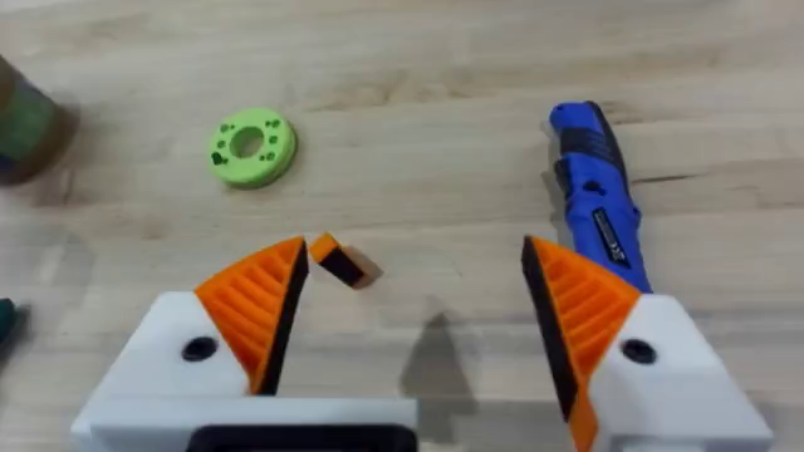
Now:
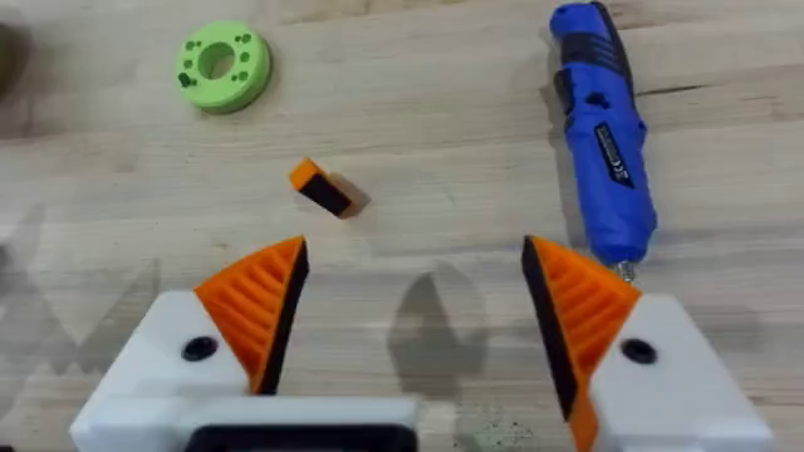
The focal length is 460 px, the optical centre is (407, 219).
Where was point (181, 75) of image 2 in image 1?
[214, 154]
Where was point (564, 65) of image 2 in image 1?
[563, 155]
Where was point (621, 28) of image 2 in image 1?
[614, 123]
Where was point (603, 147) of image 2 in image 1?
[601, 230]
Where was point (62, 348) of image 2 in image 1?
[72, 411]
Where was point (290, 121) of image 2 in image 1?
[311, 197]
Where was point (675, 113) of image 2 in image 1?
[667, 200]
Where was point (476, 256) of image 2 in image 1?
[483, 330]
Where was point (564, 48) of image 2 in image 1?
[563, 140]
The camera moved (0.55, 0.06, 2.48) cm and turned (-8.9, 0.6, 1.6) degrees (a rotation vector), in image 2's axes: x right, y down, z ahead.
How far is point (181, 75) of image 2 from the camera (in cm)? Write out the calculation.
Match in image 1: (214, 154)
Lens distortion: small
Without the rotation = (214, 154) rotated by (8.9, -0.6, -1.6) degrees = (199, 84)
Parallax in x = 199 - 181 = 18 px
Pixels from centre = 199 - 407 = -208 px
Depth = (focal length * move right - pixels from centre * move ahead) / parallax = (460 * 0.55 - (-208) * 2.48) / 18 = (253 - (-515.84)) / 18 = 768.84 / 18 = 42.7 cm
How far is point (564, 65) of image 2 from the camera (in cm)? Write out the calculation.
Match in image 1: (563, 155)
Lens distortion: small
Without the rotation = (563, 155) rotated by (8.9, -0.6, -1.6) degrees = (560, 76)
Parallax in y = 76 - 65 = 11 px
Pixels from centre = 76 - 219 = -143 px
Depth = (focal length * move down - pixels from centre * move ahead) / parallax = (460 * 0.06 - (-143) * 2.48) / 11 = (27.6 - (-354.64)) / 11 = 382.24 / 11 = 34.7 cm
